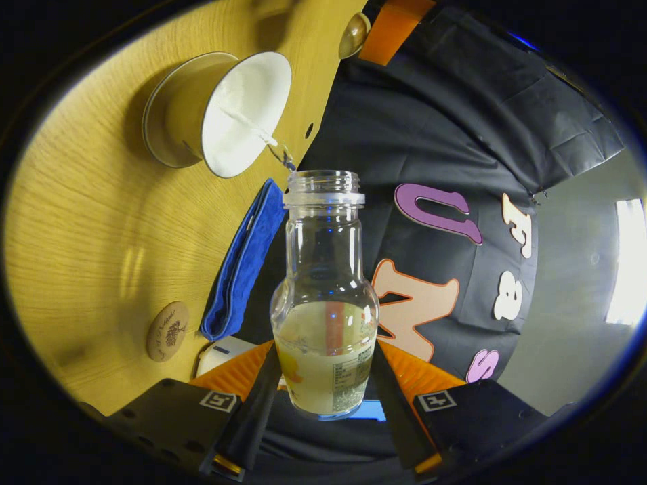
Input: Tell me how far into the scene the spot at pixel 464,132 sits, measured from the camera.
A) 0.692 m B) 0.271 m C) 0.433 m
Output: A
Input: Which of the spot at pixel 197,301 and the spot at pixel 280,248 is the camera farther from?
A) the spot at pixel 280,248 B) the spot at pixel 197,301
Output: A
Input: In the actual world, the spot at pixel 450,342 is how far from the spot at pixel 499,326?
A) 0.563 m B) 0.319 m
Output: B
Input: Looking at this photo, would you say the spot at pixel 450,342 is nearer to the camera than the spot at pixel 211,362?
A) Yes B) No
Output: B
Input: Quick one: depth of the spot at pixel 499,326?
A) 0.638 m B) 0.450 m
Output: A
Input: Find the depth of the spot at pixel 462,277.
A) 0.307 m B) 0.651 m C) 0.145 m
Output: B
